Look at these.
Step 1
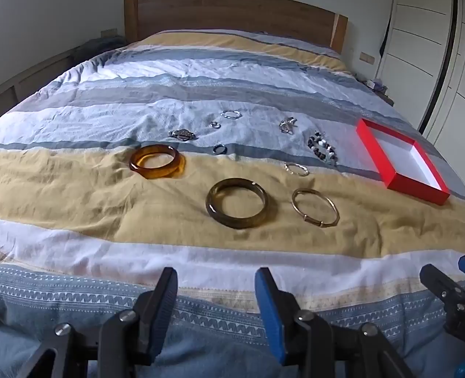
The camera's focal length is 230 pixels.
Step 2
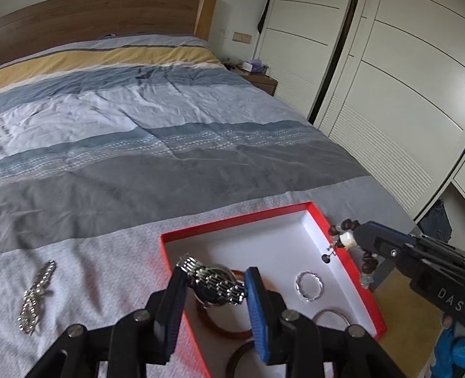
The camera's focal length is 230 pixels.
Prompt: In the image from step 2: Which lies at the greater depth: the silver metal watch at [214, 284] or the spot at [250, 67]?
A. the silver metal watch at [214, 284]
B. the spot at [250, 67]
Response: B

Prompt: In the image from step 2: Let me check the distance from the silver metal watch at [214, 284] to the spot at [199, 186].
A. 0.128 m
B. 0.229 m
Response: B

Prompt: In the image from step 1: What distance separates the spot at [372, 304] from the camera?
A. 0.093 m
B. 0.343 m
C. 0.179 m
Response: C

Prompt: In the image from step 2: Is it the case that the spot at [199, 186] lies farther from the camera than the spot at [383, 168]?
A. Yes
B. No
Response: B

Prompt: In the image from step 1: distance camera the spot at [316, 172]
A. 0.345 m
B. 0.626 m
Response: A

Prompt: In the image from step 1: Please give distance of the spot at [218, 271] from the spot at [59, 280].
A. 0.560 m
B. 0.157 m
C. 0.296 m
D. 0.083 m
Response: B

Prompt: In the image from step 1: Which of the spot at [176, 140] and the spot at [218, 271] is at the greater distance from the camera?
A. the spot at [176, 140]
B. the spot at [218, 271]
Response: A

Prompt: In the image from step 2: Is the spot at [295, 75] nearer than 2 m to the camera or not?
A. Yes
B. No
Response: A

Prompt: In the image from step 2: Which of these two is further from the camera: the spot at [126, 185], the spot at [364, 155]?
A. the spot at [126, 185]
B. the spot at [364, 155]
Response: B

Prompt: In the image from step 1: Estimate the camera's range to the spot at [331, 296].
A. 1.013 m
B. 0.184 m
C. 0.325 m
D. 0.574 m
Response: B

